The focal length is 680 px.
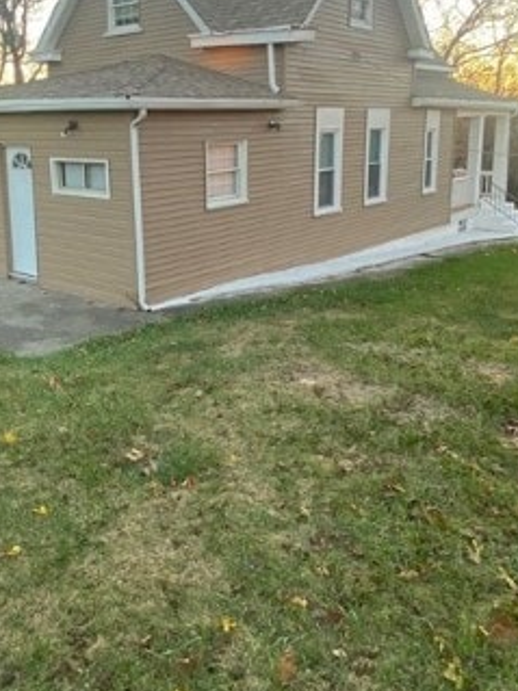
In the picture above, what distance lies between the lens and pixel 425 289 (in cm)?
1102

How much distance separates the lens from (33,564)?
3.88 meters

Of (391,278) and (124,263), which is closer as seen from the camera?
(124,263)

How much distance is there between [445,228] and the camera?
17403 mm

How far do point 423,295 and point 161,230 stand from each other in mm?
4081

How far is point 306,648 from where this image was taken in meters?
3.39

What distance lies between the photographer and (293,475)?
489 cm

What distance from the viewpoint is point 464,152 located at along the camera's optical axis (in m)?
19.8

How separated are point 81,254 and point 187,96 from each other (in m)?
2.83

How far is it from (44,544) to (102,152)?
6.34 meters

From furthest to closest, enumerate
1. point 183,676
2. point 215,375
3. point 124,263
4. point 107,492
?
1. point 124,263
2. point 215,375
3. point 107,492
4. point 183,676

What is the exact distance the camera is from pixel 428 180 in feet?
53.8

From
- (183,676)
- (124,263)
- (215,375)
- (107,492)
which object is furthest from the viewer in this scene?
(124,263)

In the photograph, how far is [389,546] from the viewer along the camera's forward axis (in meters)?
4.16

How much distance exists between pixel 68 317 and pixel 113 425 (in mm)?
3903

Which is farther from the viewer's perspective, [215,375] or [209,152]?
[209,152]

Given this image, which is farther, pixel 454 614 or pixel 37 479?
pixel 37 479

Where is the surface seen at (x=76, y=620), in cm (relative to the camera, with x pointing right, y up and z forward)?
(-91, -131, 348)

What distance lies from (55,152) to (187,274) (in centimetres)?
267

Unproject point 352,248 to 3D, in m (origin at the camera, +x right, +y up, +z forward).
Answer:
(1.83, 2.11, 13.94)

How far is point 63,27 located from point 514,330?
11.0m

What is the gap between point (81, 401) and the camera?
6036mm

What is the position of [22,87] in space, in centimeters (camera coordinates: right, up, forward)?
(-414, 454, 1102)
